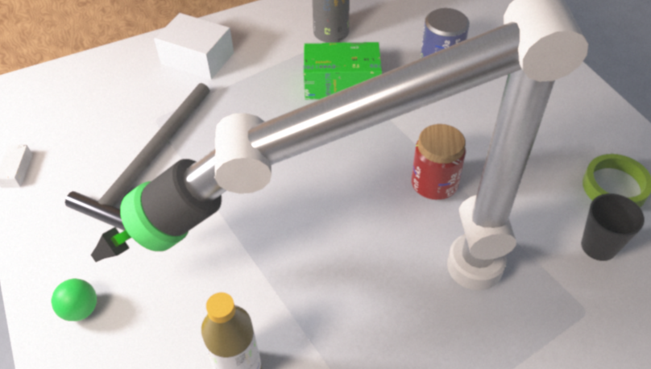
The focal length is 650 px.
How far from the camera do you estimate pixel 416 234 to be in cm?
95.4

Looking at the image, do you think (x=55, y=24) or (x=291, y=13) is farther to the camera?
(x=291, y=13)

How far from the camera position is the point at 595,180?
1.012 meters

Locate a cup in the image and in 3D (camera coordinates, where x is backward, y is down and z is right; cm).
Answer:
[613, 220], at (-92.2, 5.0, 40.5)

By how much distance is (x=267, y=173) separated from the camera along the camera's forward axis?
0.674 m

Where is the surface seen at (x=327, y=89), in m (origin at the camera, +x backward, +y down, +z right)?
(-1.114, -0.163, 0.003)

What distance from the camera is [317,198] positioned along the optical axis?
0.999 meters

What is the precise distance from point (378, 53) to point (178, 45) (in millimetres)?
348

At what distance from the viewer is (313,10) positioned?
1.190 meters

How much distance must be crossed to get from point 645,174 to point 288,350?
595mm

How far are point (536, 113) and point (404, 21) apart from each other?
66.5 centimetres

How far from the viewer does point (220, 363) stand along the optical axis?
748mm

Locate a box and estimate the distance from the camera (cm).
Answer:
[194,46], 113.8 cm

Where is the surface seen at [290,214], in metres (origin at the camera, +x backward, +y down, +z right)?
(-0.980, 0.045, -0.052)

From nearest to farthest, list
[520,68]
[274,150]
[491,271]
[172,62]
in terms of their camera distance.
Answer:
[520,68], [274,150], [491,271], [172,62]

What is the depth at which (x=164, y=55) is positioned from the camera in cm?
117.5

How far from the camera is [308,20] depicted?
1273 millimetres

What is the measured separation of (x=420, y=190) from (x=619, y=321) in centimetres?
32.3
